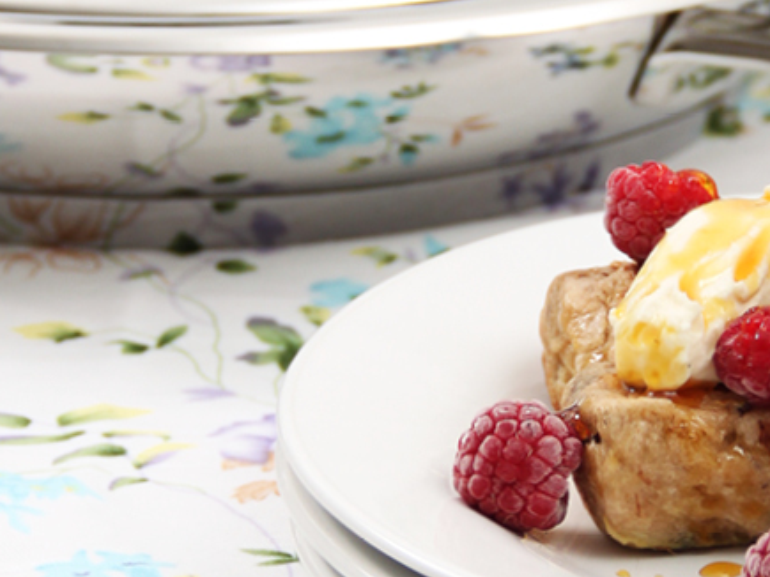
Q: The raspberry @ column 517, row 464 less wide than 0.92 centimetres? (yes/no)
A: No
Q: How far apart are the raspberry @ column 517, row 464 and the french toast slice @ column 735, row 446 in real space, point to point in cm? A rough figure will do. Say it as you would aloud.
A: Four centimetres
